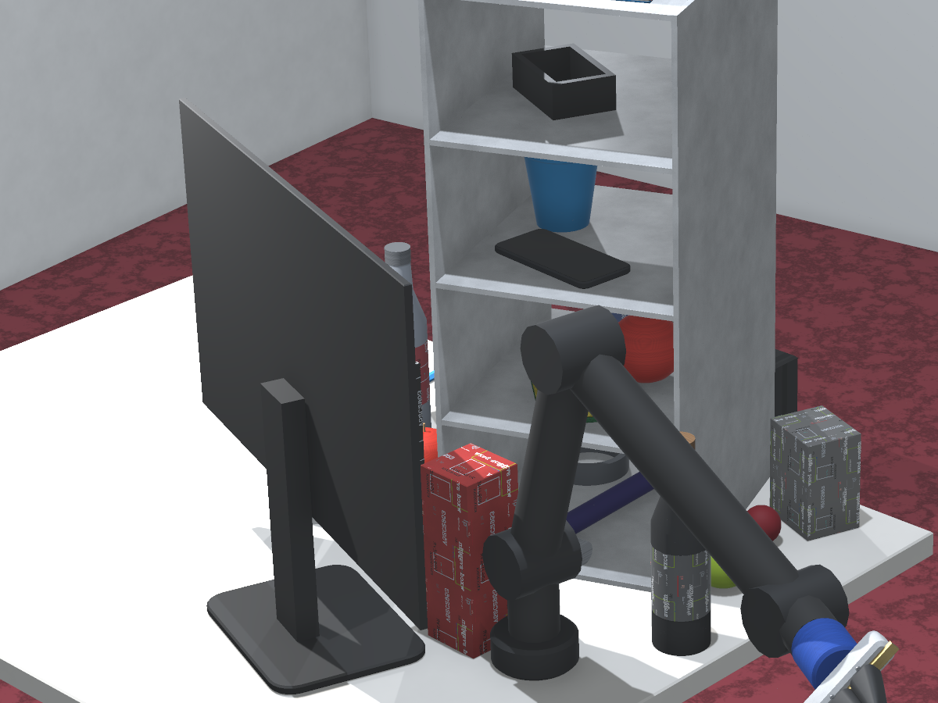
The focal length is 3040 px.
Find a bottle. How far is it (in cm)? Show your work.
Position in the image: (678, 584)
Edges: (651, 576), (710, 576)
Apparent size = 710 - 651 = 59 px
Actual size: about 5.9 cm
Depth = focal length * actual size / apparent size = 3040 * 5.9 / 59 = 304.0 cm
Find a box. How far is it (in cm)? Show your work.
Position in the image: (456, 539)
Edges: (467, 444), (477, 656)
Apparent size = sqrt((477 - 467)^2 + (656 - 444)^2) = 212 px
Actual size: about 21.5 cm
Depth = focal length * actual size / apparent size = 3040 * 21.5 / 212 = 308.3 cm
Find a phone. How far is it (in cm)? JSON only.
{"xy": [563, 258], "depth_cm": 317.7}
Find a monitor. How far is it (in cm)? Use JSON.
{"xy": [309, 415], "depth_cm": 300.9}
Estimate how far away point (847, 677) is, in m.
2.673
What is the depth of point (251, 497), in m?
3.428
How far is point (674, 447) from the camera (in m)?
2.824
